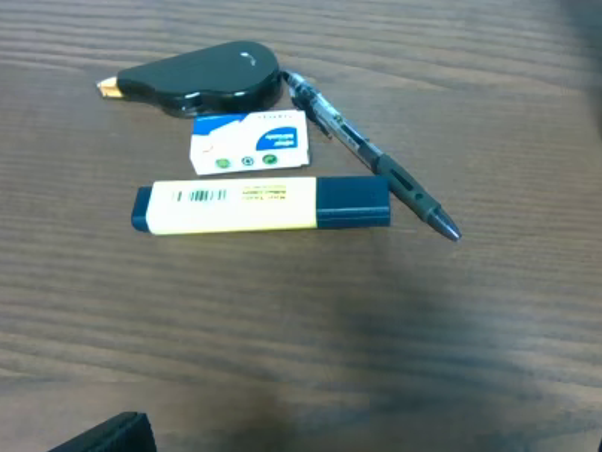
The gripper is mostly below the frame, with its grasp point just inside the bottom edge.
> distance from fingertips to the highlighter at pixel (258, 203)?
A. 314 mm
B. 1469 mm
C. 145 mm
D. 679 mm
C.
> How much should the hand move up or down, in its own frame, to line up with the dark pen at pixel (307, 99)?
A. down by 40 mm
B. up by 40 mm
B.
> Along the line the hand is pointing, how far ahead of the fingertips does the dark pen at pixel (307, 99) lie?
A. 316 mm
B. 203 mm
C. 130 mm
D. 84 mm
B.
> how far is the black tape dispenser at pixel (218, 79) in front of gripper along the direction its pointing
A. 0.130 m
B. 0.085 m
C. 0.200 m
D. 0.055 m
C.
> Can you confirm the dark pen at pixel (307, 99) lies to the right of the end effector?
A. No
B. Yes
A.
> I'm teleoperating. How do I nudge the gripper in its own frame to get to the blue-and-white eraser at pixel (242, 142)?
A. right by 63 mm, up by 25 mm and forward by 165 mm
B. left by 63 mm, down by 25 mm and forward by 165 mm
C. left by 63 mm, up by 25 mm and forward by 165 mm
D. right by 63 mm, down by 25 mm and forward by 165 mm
C.
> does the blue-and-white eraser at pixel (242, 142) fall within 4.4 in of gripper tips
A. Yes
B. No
B.
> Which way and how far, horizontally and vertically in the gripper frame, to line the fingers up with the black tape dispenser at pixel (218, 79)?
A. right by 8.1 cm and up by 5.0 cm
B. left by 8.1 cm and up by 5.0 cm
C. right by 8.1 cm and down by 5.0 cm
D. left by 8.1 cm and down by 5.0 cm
B.
